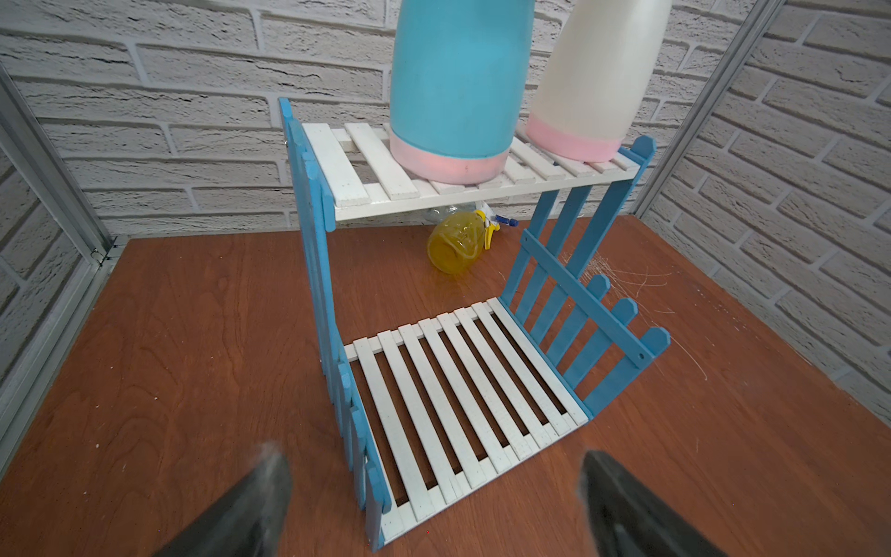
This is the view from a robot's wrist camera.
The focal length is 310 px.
which direction should the robot hand go, and how much, to face the light-blue container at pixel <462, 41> straight on
(Unit: cm) Answer: right 1.2 cm and up 12.0 cm
Please report the distance between the fingertips and the shelf rack at pixel <332, 194>. (Unit: cm) Answer: 13.6 cm
Along the approach direction, how far must the gripper still advance to reach the light-blue container, in cm? Answer: 12.7 cm
